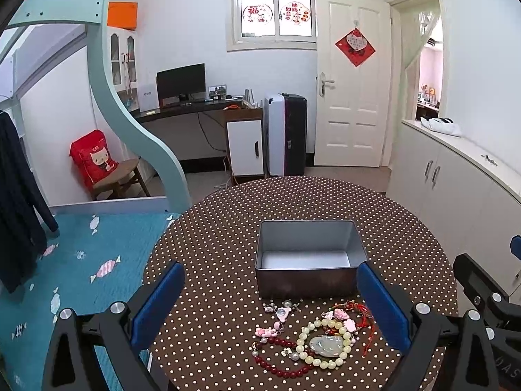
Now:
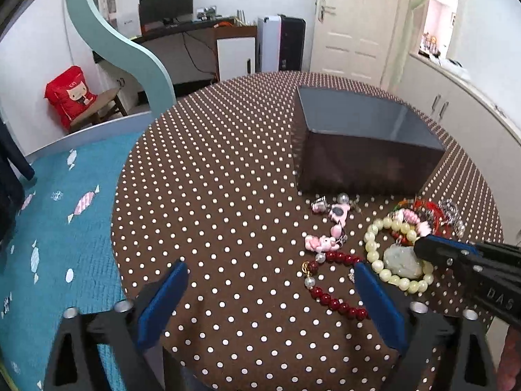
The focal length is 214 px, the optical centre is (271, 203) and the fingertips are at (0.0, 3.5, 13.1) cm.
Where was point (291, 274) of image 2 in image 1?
[245, 348]
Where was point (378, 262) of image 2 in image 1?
[300, 346]
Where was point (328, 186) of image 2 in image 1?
[279, 294]
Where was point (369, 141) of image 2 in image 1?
[301, 272]
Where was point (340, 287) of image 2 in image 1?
[274, 358]
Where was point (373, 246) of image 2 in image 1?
[303, 336]
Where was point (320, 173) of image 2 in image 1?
[273, 287]
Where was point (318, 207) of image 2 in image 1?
[268, 309]
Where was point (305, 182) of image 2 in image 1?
[263, 292]
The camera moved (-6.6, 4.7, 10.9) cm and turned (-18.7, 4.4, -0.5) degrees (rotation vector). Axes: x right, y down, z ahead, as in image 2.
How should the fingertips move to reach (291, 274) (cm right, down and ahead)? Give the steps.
In image 1: (245, 348)
Lens distortion: too large to triangulate
Depth by eye ≈ 15.0 cm
Right of the camera ≈ 1.4 cm
Down from the camera ≈ 5.3 cm
Offset = (right, down, depth) − fingertips = (1.4, 5.3, 15.0) − (0.0, 3.5, 13.1) = (1.4, 1.8, 1.9) cm
Between the fingers? no
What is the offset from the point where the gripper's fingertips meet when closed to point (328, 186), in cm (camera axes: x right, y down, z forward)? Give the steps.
In image 1: (279, 294)
Lens distortion: small
With the camera's turn undone = (279, 294) rotated by (18.7, -4.4, 0.5) degrees = (262, 219)
Shift in x = 262 − 328 = -66 px
Pixels from centre = 262 − 271 = -9 px
Depth = (focal length × move right − pixels from centre × move ahead) ÷ shift = (214 × (-6.6) − (-9) × 10.9) ÷ (-66) = (-1412.4 − (-98.1)) ÷ (-66) = -1314.3 ÷ (-66) = 19.9 cm
Right of the camera = (x − centre x) × depth ÷ focal length = (328 − 271) × 19.9 ÷ 214 = 5.3 cm
Down from the camera = (y − centre y) × depth ÷ focal length = (186 − 203) × 19.9 ÷ 214 = -1.6 cm
Offset = (right, down, depth) − fingertips = (5.3, -1.6, 19.9) − (0.0, 3.5, 13.1) = (5.3, -5.1, 6.8) cm
Between the fingers? no
